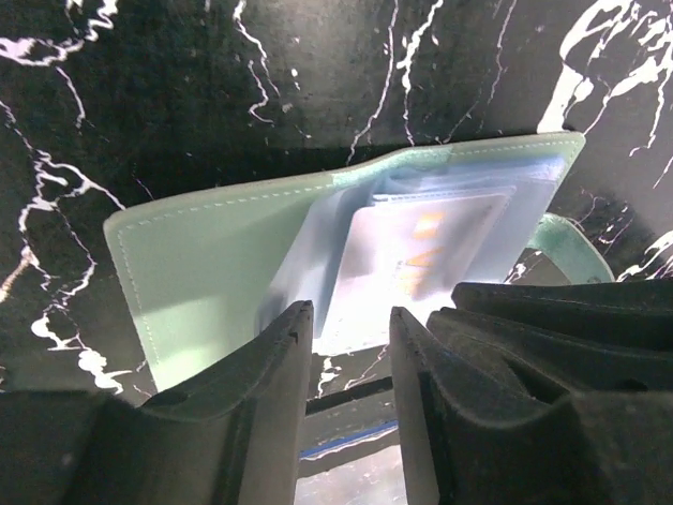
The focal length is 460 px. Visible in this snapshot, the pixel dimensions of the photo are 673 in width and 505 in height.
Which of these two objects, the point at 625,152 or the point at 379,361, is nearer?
the point at 625,152

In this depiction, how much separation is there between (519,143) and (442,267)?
53mm

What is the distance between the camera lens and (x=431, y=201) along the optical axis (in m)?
0.147

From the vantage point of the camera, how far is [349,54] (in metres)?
0.112

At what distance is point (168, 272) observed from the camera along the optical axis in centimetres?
14.3

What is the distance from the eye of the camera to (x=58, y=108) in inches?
3.89

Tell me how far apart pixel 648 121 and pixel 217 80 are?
0.165m

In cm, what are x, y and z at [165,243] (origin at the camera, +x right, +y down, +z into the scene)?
(-4.9, -0.2, 13.4)

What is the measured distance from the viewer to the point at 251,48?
0.337 feet

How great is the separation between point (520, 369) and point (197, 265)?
10.0cm

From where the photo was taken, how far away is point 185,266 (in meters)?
0.143

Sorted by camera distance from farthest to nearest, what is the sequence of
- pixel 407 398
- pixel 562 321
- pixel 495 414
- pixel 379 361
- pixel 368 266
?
pixel 379 361
pixel 368 266
pixel 562 321
pixel 407 398
pixel 495 414

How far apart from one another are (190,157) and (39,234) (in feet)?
0.142

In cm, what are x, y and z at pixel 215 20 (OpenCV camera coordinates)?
(-2.5, -4.7, 9.6)

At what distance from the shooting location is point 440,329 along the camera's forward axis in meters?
0.164

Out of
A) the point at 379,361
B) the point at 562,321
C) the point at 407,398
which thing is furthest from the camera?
the point at 379,361

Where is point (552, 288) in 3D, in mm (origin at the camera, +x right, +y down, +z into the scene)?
(72, 12, 150)

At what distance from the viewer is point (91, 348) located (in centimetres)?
16.1

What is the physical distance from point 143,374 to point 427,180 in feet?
0.432

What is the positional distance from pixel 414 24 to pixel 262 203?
62 millimetres

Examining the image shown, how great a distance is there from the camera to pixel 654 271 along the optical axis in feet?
1.021

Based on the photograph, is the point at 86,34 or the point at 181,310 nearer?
the point at 86,34

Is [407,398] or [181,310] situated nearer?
[407,398]
